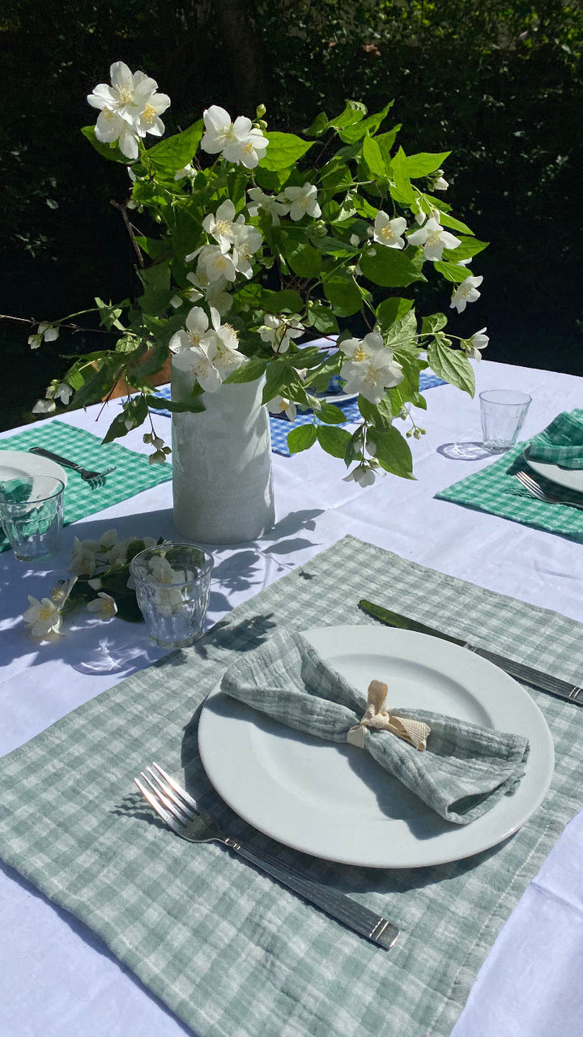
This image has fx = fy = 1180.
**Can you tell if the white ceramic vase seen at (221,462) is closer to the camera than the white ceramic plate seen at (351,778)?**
No

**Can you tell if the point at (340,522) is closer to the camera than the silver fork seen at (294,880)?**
No

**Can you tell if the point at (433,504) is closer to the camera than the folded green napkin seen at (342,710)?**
No

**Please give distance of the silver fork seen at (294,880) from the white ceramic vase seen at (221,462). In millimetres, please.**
Straight line: 485 millimetres.

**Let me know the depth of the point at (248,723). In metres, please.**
Estimated at 0.909 metres.

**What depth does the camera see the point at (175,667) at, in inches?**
Looks like 40.2 inches.

